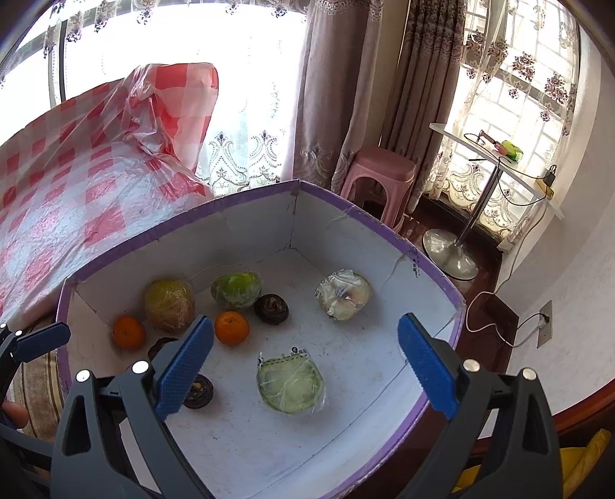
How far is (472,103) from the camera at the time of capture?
95.7 centimetres

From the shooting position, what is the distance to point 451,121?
3.378 ft

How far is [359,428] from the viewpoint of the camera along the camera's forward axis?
18.8 cm

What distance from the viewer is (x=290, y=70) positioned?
809 mm

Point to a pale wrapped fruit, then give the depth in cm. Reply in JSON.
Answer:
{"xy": [343, 295], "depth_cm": 27.2}

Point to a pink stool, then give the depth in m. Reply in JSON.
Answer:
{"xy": [380, 172], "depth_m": 0.958}

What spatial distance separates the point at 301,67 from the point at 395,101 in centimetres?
64.6

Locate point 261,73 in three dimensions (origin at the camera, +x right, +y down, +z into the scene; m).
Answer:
(-0.183, -0.731, 0.752)

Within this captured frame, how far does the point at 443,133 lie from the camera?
753mm

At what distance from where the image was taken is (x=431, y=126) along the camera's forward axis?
794 mm

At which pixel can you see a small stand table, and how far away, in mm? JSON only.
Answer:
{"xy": [496, 161], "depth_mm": 635}

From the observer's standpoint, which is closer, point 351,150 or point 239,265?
point 239,265

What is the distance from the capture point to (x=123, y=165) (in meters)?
0.297

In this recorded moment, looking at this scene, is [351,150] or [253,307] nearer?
[253,307]

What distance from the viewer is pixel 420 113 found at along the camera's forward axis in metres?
1.043

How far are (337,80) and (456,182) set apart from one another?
113.0 cm

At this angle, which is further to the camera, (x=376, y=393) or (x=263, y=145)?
(x=263, y=145)

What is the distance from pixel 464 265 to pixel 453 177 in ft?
2.055

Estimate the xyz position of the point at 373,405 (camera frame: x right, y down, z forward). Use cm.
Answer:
(7.2, 16.5, 20.9)

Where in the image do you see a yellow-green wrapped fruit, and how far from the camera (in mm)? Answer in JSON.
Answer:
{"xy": [168, 304], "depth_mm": 215}

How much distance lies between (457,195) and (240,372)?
5.703ft

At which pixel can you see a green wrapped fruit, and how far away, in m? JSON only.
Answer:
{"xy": [236, 289], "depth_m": 0.238}
